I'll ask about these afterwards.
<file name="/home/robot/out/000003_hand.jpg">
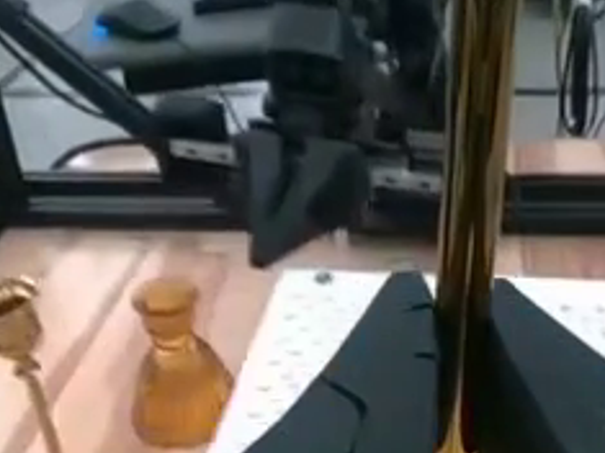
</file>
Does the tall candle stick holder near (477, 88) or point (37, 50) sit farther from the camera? point (37, 50)
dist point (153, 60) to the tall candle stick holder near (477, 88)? 91.2 cm
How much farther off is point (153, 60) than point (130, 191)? 17.8 cm
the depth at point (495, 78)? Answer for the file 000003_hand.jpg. 8.3 cm
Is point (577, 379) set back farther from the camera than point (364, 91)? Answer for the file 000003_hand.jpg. no
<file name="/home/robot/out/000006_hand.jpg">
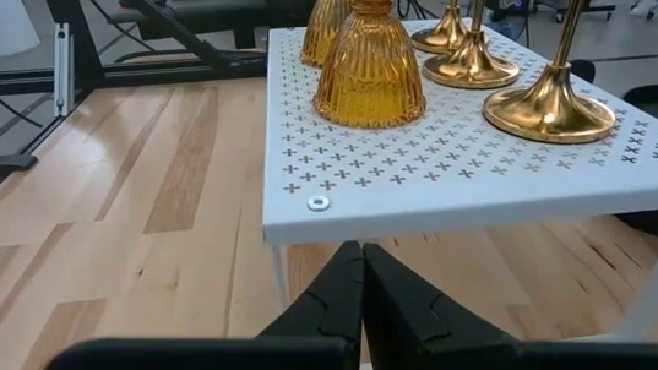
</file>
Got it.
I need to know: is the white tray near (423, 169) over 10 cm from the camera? yes
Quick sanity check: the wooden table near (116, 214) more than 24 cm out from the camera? yes
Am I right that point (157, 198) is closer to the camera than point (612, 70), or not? yes
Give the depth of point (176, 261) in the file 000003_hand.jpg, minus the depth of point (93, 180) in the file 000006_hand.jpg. 26.7 cm
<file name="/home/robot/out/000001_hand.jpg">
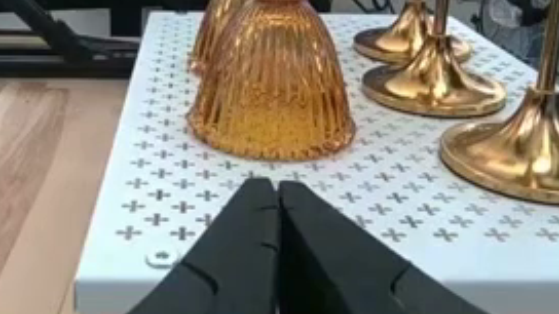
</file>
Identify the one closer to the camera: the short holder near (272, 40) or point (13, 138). the short holder near (272, 40)
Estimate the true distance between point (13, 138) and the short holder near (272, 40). 40.2 cm
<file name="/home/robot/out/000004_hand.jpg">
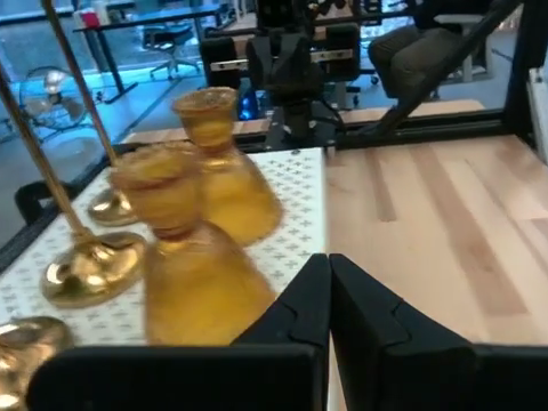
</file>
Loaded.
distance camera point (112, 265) 24.3 cm
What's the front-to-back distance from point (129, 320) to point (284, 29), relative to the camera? 23.1 cm
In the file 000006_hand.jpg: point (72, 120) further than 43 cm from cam yes
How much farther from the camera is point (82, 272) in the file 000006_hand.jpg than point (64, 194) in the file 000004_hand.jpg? 9.8 cm
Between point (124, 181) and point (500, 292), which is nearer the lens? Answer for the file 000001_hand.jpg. point (500, 292)
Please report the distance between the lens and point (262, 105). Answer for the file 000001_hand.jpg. 25.0 cm
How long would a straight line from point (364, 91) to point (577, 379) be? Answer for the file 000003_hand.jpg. 40.7 cm
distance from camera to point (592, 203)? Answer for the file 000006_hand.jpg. 16.8 cm
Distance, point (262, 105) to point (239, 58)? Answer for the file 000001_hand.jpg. 2.1 cm
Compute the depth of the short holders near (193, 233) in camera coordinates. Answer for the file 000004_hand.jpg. 17.5 cm
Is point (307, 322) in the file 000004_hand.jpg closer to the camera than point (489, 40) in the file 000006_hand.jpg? yes
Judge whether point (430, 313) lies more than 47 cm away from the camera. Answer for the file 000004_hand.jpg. no
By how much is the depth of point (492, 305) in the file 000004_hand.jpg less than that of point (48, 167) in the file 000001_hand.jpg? 18.2 cm
